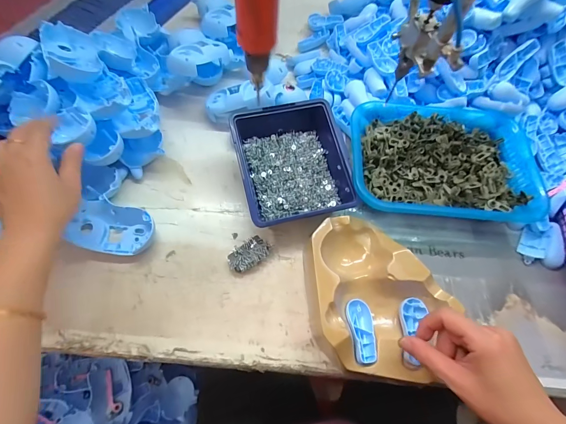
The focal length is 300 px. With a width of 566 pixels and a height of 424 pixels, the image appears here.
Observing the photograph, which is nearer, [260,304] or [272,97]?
[260,304]

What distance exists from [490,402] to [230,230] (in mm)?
328

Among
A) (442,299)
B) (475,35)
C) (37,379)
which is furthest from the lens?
(475,35)

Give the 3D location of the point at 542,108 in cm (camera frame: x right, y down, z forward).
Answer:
(42.8, -17.1, 49.0)

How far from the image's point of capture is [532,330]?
374 mm

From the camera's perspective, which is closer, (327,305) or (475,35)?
(327,305)

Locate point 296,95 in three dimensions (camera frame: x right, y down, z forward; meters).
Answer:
(0.023, -0.195, 0.494)

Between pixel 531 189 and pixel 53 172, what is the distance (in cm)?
59.2

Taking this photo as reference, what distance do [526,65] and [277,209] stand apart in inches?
17.74

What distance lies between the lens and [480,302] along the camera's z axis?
0.388 meters

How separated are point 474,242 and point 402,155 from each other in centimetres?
15.8

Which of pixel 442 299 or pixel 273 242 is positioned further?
pixel 273 242

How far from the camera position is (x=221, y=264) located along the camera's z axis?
39.3cm

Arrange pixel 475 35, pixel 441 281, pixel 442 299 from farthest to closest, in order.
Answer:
1. pixel 475 35
2. pixel 441 281
3. pixel 442 299

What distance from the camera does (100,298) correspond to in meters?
0.362

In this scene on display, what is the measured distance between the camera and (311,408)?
508mm

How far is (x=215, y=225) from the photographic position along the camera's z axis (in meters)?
0.420

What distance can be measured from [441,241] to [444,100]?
0.229 m

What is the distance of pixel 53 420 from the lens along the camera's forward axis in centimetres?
56.7

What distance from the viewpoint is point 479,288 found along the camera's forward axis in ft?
1.291

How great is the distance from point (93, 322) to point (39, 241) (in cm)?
12.9

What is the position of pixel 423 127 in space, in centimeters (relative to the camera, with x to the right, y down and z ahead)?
(20.5, -12.4, 43.4)

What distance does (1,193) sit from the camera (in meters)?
0.291
